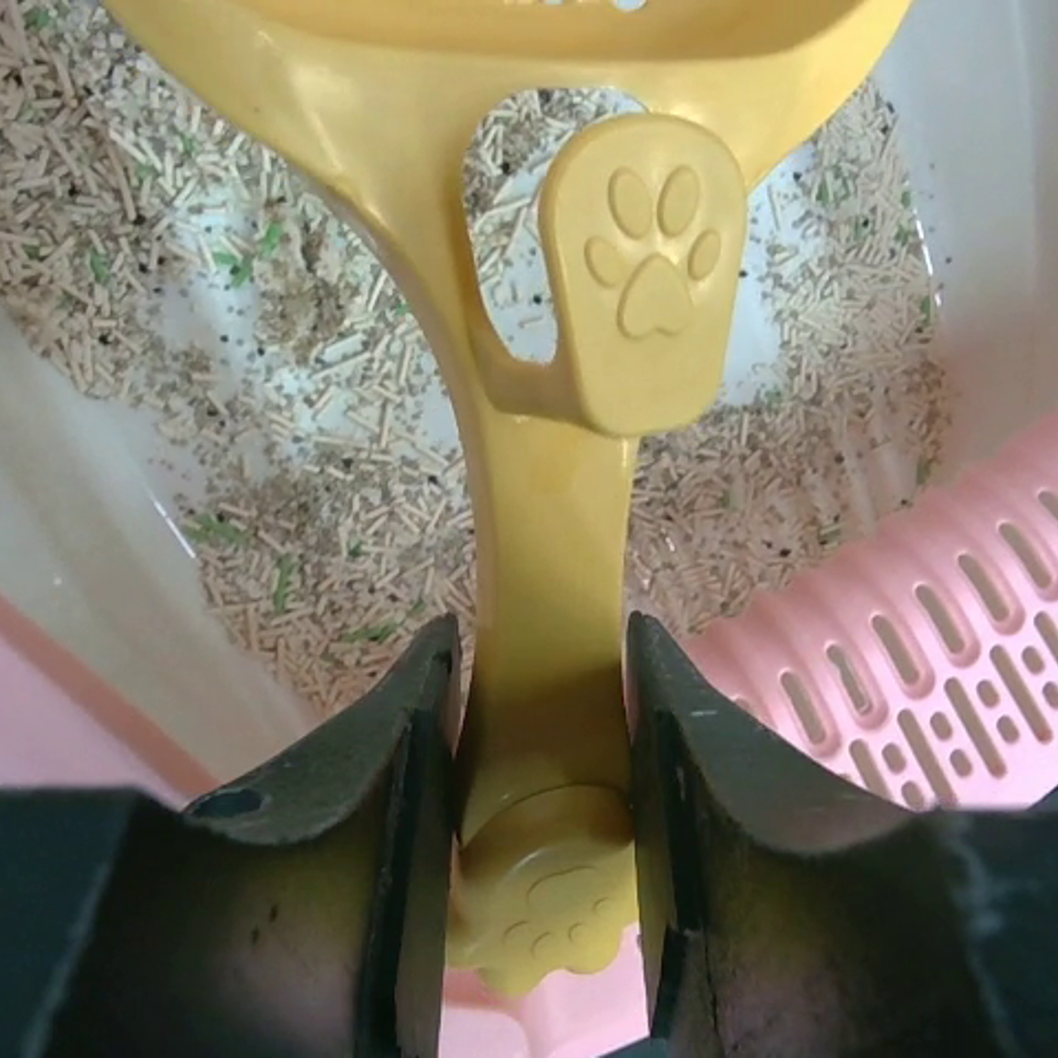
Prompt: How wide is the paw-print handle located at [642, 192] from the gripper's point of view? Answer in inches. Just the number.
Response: 0.8

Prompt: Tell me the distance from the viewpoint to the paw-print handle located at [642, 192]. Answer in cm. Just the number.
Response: 8.0

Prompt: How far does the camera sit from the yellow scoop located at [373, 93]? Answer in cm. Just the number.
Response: 8.1

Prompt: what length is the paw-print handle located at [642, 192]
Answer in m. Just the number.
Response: 0.030

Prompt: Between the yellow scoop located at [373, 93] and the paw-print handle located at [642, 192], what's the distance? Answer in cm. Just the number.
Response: 2.7

